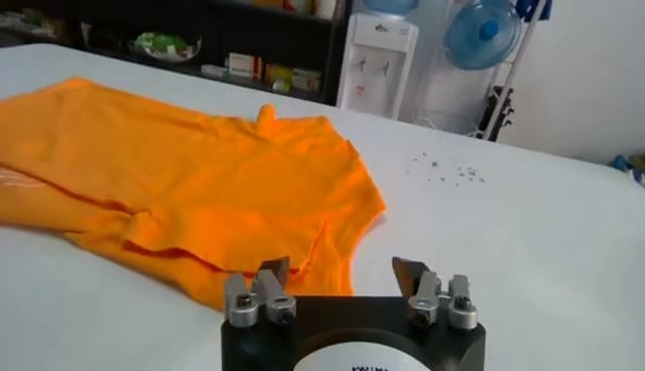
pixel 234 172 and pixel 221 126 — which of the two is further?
pixel 221 126

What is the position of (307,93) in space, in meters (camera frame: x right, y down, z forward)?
(-0.097, -0.507, 1.767)

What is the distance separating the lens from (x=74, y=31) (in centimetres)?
170.5

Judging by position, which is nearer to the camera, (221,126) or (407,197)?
(407,197)

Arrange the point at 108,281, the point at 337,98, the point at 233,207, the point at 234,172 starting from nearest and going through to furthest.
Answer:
the point at 108,281 < the point at 233,207 < the point at 234,172 < the point at 337,98

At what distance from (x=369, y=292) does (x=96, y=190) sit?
0.289 metres

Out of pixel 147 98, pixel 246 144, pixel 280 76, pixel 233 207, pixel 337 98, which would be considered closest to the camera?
pixel 233 207

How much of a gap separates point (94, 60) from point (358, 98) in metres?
1.101

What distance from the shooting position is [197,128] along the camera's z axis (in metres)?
0.491

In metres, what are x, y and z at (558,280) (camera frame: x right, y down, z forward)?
(0.232, 0.091, 0.330)

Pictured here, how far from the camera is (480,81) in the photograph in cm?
171.0

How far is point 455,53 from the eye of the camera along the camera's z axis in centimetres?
139.5

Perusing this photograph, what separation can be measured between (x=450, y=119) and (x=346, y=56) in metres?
0.731

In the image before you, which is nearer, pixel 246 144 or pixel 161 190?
pixel 161 190

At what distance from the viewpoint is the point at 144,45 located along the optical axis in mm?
1778

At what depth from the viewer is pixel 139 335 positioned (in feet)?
0.741

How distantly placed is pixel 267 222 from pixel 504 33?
130.4cm

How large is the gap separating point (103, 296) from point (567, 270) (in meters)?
0.429

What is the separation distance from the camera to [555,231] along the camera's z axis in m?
0.402

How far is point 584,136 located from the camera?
1.758 metres

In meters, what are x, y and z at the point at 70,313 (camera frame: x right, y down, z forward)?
(-0.179, 0.087, 0.232)

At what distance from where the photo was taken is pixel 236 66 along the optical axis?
1841 millimetres

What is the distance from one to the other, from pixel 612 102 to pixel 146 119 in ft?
6.808
